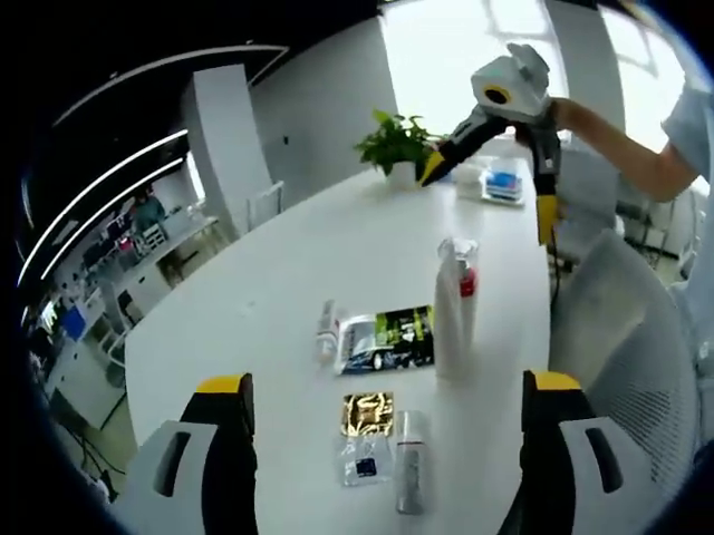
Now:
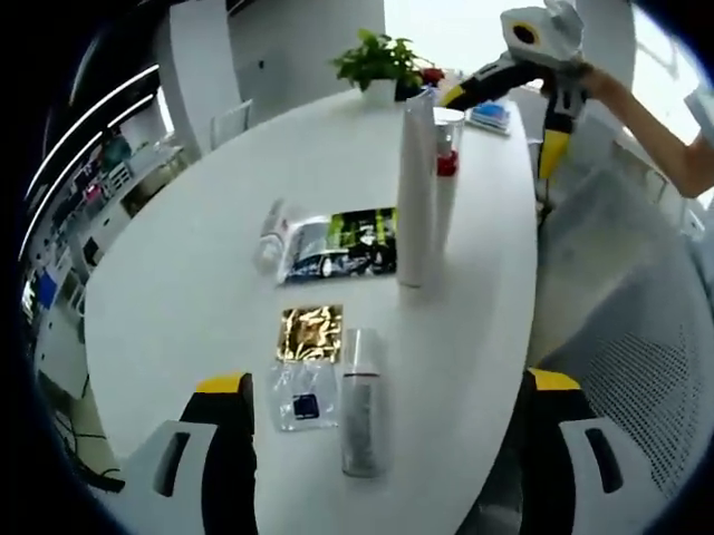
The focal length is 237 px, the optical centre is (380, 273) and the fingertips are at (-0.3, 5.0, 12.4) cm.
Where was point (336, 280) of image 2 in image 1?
[385, 372]
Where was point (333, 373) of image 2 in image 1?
[387, 443]
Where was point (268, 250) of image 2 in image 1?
[325, 347]
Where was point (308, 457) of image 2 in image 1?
[368, 503]
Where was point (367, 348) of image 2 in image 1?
[414, 424]
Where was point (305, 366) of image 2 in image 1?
[364, 438]
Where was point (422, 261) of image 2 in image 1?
[454, 359]
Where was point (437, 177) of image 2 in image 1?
[461, 299]
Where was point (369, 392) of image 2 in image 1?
[417, 455]
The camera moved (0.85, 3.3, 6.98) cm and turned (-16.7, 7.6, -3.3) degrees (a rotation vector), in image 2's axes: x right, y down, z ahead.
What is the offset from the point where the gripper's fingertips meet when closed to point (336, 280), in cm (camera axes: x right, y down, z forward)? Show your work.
Match in image 1: (385, 372)
Lens distortion: too large to triangulate
Estimated depth ~ 25.7 cm
Right of the camera = (x - centre x) * depth / focal length = (336 - 380) * 25.7 / 237 = -4.8 cm
Down from the camera = (y - centre y) * depth / focal length = (280 - 273) * 25.7 / 237 = 0.8 cm
Offset = (right, down, depth) - fingertips = (-4.8, 0.8, 25.7) - (-0.3, 5.0, 12.4) = (-4.5, -4.2, 13.3) cm
Between the fingers? no
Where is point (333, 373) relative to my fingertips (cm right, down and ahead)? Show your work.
Match in image 1: (387, 443)
Lens distortion: too large to triangulate
Estimated depth ~ 19.2 cm
Right of the camera ~ -4.2 cm
Down from the camera ~ 8.8 cm
Offset = (right, down, depth) - fingertips = (-4.2, 8.8, 19.2) - (-0.3, 5.0, 12.4) = (-3.9, 3.8, 6.8) cm
Between the fingers? no
